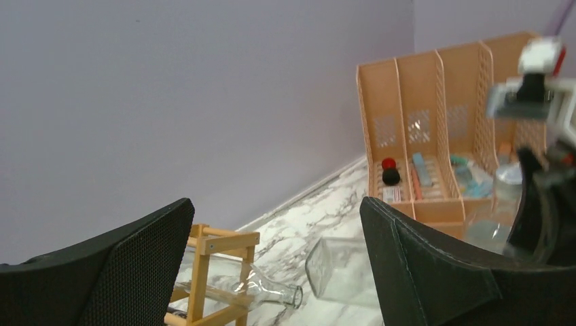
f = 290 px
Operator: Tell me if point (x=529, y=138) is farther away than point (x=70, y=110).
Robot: Yes
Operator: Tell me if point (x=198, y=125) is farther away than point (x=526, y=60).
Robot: Yes
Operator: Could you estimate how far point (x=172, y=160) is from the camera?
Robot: 24.0 inches
